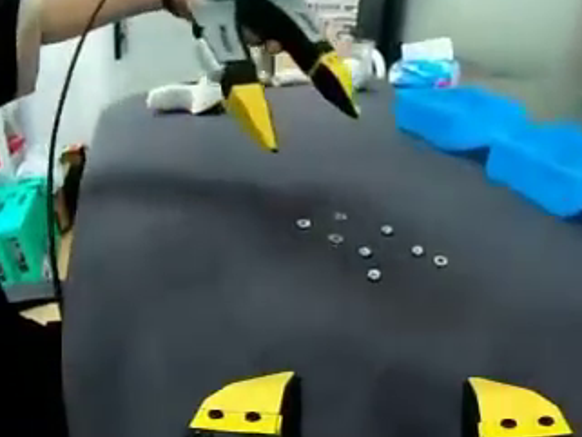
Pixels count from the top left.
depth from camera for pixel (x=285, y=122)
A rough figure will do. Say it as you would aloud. Fifty-two centimetres
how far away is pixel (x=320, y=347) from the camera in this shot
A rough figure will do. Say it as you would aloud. Twenty centimetres
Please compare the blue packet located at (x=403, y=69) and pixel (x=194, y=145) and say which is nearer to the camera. Pixel (x=194, y=145)
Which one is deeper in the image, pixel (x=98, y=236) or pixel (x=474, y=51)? Pixel (x=474, y=51)
